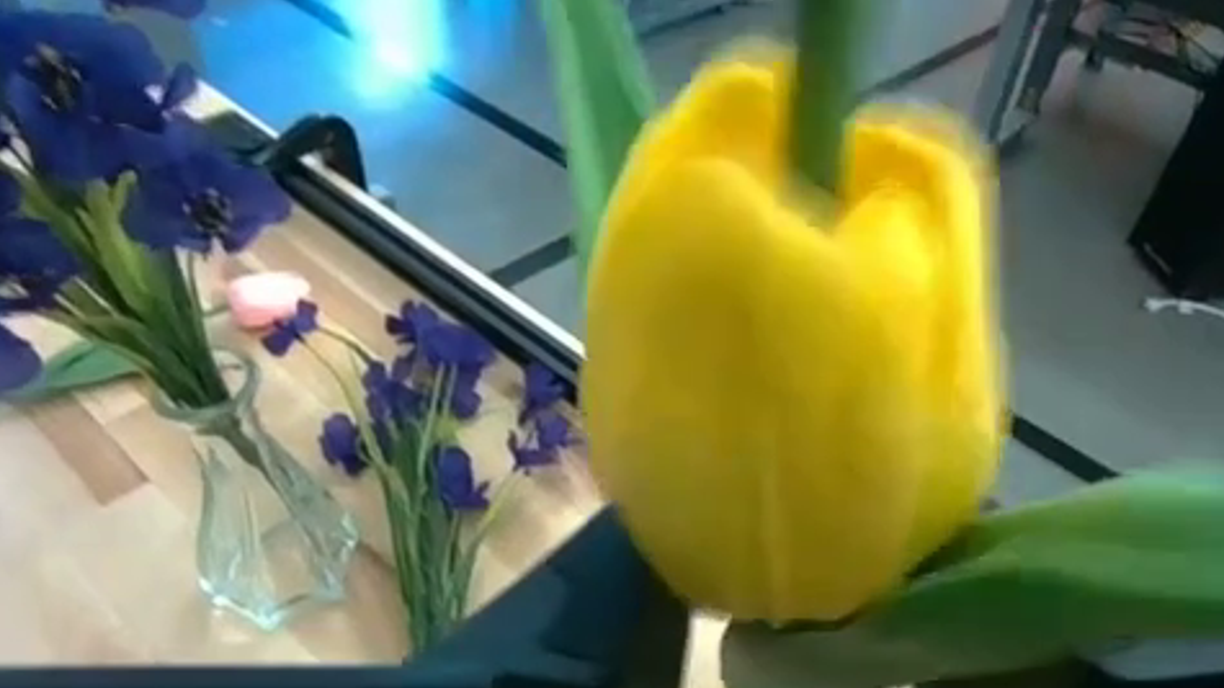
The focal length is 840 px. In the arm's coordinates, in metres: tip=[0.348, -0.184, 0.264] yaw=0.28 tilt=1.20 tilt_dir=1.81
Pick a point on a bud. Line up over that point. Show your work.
Bud: at (794, 362)
Where the gripper would land: (809, 497)
Gap right in the image ≈ -0.010 m
Gap up in the image ≈ -0.022 m (measured in the arm's xy plane; from this camera angle, the point appears above the landing spot)
Image right, in the arm's axes = (cos(yaw), sin(yaw)) = (cos(0.28), sin(0.28)) = (0.961, 0.276)
Image up, in the arm's axes = (-sin(yaw), cos(yaw)) = (-0.276, 0.961)
Move = gap right · image right + gap up · image up = -0.010 · (0.961, 0.276) + (-0.022) · (-0.276, 0.961) = (-0.004, -0.024) m
Goal = tip + move = (0.348, -0.184) + (-0.004, -0.024) = (0.344, -0.208) m
Distance to move = √((-0.004)² + (-0.024)²) = 0.024 m
Already lined up (within 0.02 m)? 0.024 ≥ 0.02, so no
